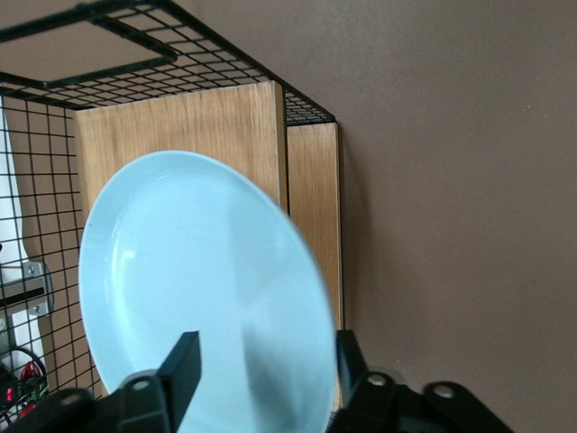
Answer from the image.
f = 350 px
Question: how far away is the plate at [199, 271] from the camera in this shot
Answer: Approximately 20.1 cm.

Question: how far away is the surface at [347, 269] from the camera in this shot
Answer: Approximately 35.2 cm.

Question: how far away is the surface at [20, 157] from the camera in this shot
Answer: Approximately 49.7 cm.

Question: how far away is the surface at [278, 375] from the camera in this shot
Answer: Approximately 18.3 cm.

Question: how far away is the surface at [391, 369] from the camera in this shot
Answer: Approximately 34.4 cm.

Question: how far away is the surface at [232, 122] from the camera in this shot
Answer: Approximately 19.8 cm.

